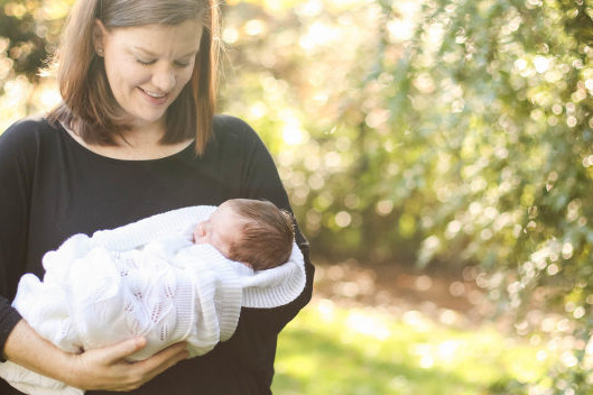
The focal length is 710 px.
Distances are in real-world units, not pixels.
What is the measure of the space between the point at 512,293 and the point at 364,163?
6031mm

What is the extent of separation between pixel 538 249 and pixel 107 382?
2185mm

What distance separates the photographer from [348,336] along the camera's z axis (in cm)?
642

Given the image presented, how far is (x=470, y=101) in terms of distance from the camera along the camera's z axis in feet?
9.76

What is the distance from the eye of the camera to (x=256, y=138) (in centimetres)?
187

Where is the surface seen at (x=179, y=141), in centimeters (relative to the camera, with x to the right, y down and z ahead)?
(-29, -14, 177)

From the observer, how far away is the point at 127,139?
5.66 feet

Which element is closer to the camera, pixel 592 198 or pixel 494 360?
pixel 592 198

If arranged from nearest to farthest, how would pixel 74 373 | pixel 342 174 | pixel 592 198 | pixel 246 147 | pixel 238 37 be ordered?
pixel 74 373
pixel 246 147
pixel 592 198
pixel 238 37
pixel 342 174

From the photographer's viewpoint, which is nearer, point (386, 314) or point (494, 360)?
point (494, 360)

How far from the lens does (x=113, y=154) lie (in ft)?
5.55

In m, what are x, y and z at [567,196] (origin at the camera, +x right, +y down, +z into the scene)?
(1.07, 0.00, 2.80)

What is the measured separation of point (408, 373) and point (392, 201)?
2311 mm

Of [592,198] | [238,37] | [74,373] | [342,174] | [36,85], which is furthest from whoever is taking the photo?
[342,174]

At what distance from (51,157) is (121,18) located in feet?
1.18

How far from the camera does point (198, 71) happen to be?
6.10 ft

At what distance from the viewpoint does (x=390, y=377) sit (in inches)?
211

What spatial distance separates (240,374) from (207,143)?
57cm

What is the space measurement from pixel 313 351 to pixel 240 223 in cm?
433

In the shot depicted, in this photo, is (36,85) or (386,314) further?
(386,314)

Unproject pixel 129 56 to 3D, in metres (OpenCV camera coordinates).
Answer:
(-0.38, -0.32, 1.64)

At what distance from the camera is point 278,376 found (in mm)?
5132

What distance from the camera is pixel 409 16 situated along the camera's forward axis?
11.7 ft
